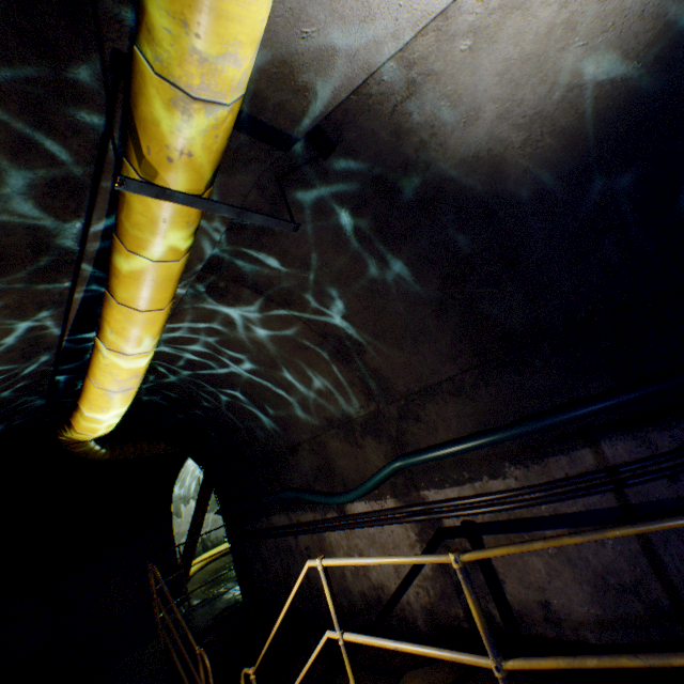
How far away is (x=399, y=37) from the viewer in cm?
173

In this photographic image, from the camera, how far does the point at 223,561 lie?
47.3 feet

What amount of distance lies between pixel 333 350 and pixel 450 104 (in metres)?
2.43

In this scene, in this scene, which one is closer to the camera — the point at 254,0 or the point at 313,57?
the point at 254,0

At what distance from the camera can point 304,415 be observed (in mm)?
4664

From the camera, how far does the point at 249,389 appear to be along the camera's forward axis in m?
4.90

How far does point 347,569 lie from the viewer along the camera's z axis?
4492 millimetres

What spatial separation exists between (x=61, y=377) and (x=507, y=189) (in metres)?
4.91

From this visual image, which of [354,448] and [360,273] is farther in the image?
[354,448]

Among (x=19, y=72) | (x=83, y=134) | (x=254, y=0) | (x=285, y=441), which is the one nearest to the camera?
(x=254, y=0)

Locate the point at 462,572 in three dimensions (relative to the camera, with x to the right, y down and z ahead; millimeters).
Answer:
(648, 1242, 1844)

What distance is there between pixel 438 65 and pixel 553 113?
0.88 metres

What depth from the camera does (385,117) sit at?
2.18m

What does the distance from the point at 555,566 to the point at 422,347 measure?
6.81 ft

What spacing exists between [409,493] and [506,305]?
7.32ft

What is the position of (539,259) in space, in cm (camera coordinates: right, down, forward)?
(157, -66, 272)

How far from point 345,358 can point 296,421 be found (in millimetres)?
1518

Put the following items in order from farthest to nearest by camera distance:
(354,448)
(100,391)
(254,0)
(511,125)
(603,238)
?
(354,448), (100,391), (603,238), (511,125), (254,0)

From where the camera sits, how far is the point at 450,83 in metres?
2.07

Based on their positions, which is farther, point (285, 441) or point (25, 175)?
point (285, 441)

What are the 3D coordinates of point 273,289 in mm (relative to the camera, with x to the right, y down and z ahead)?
(-685, -525, 3396)

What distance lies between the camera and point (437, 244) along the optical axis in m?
2.81

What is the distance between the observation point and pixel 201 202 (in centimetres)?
182
